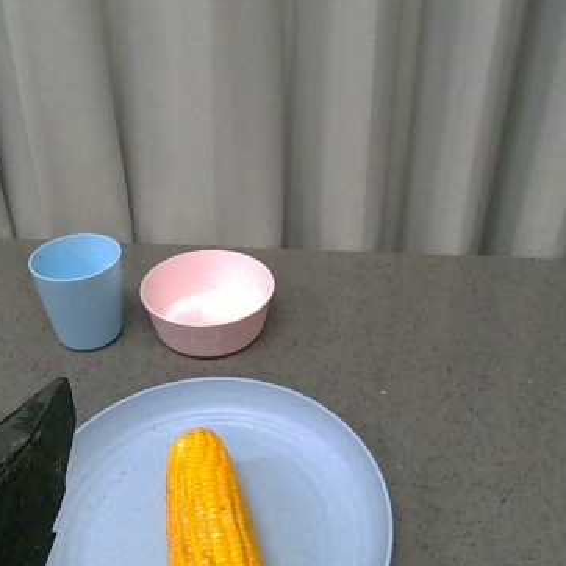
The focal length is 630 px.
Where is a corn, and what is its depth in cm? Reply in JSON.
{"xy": [216, 529], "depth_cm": 34.1}
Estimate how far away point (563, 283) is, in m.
0.64
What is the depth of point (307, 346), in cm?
55.7
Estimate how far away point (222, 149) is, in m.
0.64
